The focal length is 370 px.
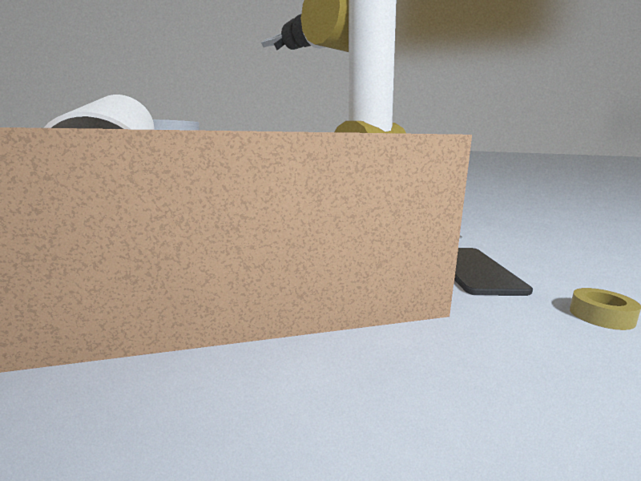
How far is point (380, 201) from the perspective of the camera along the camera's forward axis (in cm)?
30.4

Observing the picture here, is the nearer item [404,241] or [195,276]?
[195,276]

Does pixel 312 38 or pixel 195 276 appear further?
pixel 312 38

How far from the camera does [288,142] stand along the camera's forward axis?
272 millimetres

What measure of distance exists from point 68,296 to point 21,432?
3.44 inches

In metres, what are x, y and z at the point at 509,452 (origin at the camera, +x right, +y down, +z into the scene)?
(0.105, 0.118, 0.203)

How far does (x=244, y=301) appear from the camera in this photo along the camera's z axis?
29.7 centimetres

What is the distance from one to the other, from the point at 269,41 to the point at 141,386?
2.688ft

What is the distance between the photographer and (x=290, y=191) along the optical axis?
0.926 feet

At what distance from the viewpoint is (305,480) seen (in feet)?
0.608

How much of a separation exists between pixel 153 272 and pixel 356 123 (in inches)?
18.67

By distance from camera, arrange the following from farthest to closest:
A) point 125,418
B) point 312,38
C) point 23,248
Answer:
point 312,38
point 23,248
point 125,418

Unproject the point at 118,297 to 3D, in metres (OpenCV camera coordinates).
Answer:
(-0.150, 0.042, 0.271)

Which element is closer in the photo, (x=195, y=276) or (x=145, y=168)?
(x=145, y=168)

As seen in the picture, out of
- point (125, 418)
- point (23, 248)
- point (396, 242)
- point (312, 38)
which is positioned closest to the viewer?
point (125, 418)

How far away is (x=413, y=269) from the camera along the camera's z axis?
330 mm

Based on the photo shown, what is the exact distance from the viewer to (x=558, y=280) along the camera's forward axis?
45.1cm

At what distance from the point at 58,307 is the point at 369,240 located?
240mm

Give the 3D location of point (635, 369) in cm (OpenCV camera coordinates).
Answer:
(23.9, 9.8, 27.8)

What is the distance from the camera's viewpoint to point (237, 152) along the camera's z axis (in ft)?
0.868

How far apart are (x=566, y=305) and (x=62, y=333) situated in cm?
46.1

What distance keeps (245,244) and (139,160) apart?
0.308 ft

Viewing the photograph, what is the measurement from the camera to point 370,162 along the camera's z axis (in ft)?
0.959
